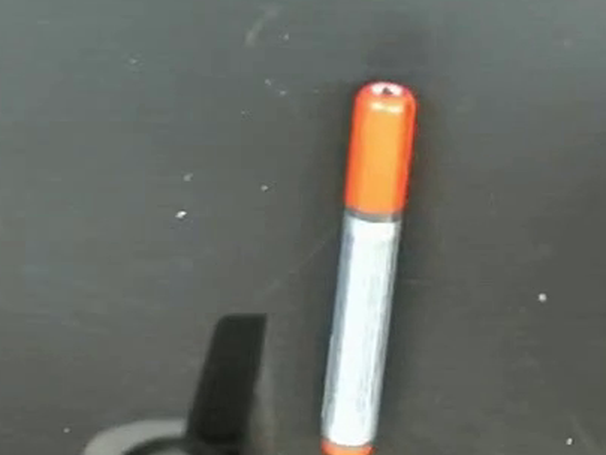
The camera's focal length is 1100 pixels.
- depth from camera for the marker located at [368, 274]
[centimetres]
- About 34.1 cm
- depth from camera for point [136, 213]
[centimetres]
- About 35.4 cm
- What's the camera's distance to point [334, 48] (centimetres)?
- About 32.8 cm
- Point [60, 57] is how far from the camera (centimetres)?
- About 33.4 cm
